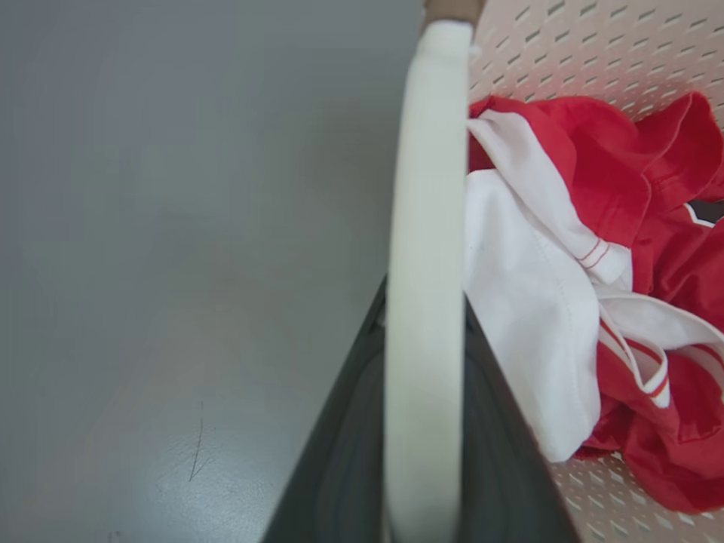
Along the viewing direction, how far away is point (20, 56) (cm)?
21.5 cm
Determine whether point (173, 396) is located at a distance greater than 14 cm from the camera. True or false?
True
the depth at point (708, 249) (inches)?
6.7 in
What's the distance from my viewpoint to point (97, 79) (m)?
0.224 m
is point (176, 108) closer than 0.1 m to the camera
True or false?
False
